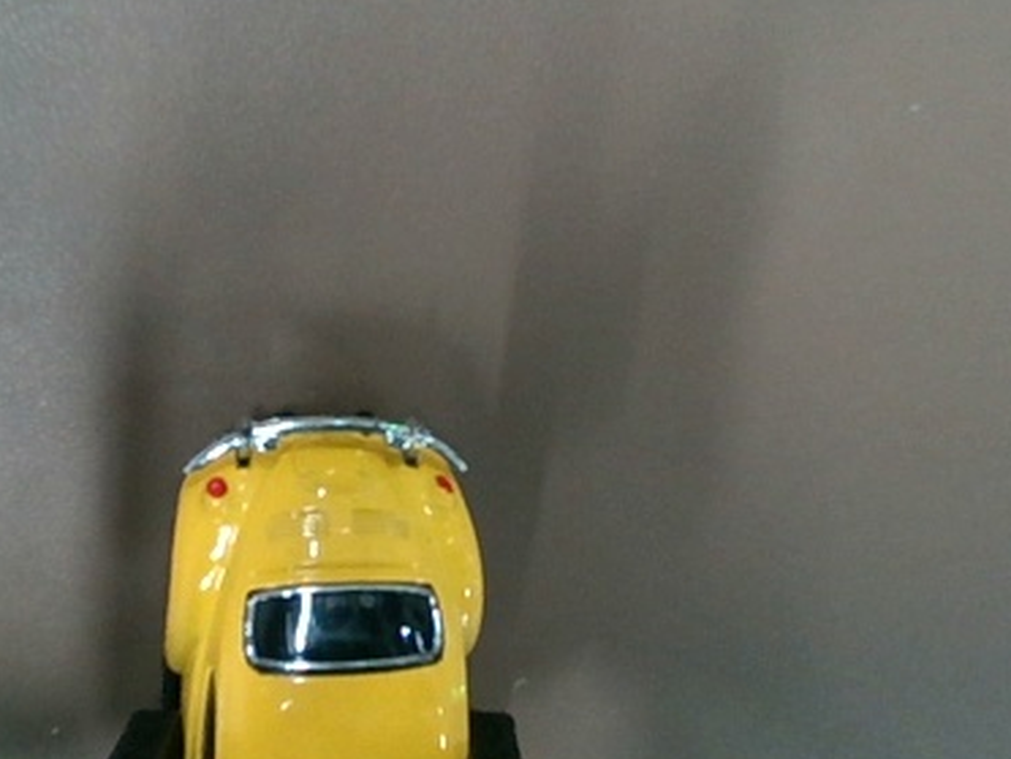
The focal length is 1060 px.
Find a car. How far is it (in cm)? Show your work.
Position in the image: (327, 594)
Opposite edges: (184, 713), (466, 718)
Apparent span = √((466 - 184)² + (718 - 713)²) = 282 px
Physical span ≈ 3.8 cm
Depth = focal length × physical span / apparent span = 1060 × 3.8 / 282 = 14.3 cm
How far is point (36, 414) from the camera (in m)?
0.153
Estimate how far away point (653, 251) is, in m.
0.169
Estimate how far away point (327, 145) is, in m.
0.154
